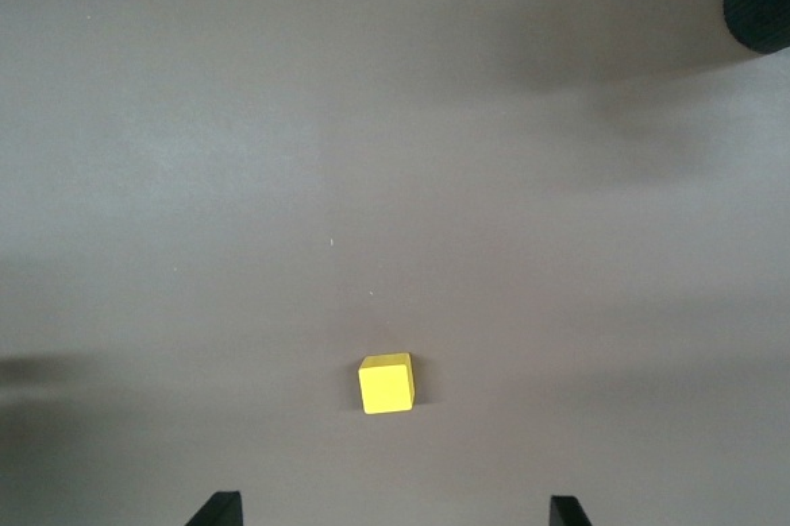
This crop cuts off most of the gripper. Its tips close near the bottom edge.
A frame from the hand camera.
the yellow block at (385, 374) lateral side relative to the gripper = left
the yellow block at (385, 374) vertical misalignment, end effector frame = 38 mm down
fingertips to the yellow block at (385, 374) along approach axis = 362 mm
